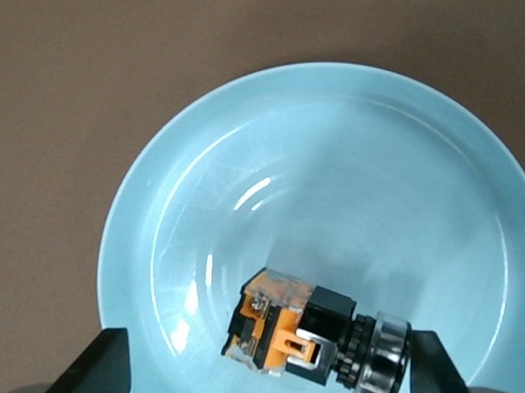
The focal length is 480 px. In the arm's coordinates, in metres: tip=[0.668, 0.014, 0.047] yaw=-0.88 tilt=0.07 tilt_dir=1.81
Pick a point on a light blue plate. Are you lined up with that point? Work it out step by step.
Light blue plate: pixel (329, 77)
Spot straight below the gripper: (275, 339)
Offset right in the picture ≈ 0.022 m
Offset up in the picture ≈ 0.099 m
Picture right, in the arm's axes = (cos(yaw), sin(yaw)) = (cos(-0.88), sin(-0.88)) = (0.637, -0.771)
Picture up, in the arm's axes = (-sin(yaw), cos(yaw)) = (0.771, 0.637)
Move = offset right × picture right + offset up × picture up = 0.022 × (0.637, -0.771) + 0.099 × (0.771, 0.637) = (0.090, 0.046) m
Target = tip + move = (0.668, 0.014) + (0.090, 0.046) = (0.758, 0.060) m
Length of the move = √(0.090² + 0.046²) = 0.101 m
Lined up (within 0.02 m)? 0.101 ≥ 0.02, so no
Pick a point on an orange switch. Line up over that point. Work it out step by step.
Orange switch: pixel (310, 337)
Spot straight below the gripper: (275, 339)
Offset right in the picture ≈ 0.014 m
Offset up in the picture ≈ 0.001 m
Picture right, in the arm's axes = (cos(yaw), sin(yaw)) = (cos(-0.88), sin(-0.88)) = (0.637, -0.771)
Picture up, in the arm's axes = (-sin(yaw), cos(yaw)) = (0.771, 0.637)
Move = offset right × picture right + offset up × picture up = 0.014 × (0.637, -0.771) + 0.001 × (0.771, 0.637) = (0.010, -0.010) m
Target = tip + move = (0.668, 0.014) + (0.010, -0.010) = (0.678, 0.004) m
Length of the move = √(0.010² + (-0.010)²) = 0.014 m
Lined up to begin with (within 0.02 m)? 0.014 < 0.02, so yes
